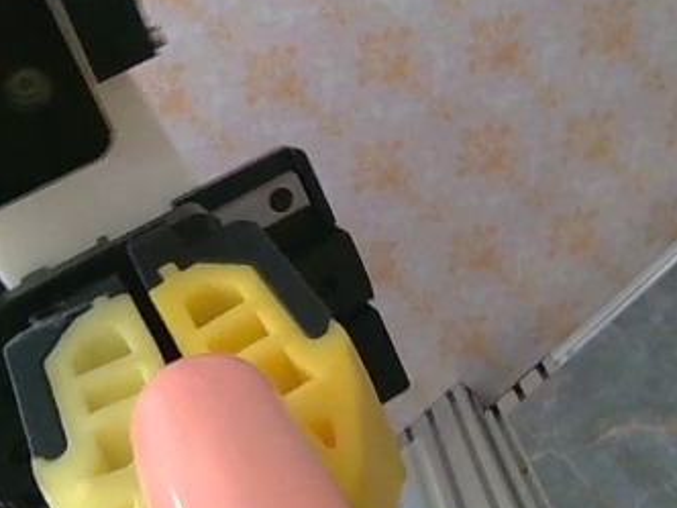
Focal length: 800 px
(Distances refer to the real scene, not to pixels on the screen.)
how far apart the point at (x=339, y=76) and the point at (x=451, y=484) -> ~375 millimetres
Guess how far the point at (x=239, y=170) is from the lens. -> ~193 millimetres
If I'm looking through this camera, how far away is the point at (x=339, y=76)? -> ~674 millimetres
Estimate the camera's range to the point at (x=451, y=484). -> ~724 millimetres
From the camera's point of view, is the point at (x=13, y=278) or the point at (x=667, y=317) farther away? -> The point at (x=667, y=317)
